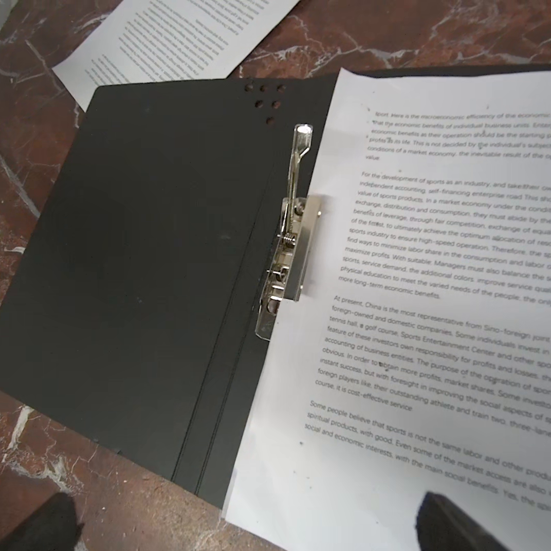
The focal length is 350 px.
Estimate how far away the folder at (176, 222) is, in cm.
27.9
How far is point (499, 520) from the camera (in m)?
0.170
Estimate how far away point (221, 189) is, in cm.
28.4
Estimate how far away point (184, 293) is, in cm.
26.9
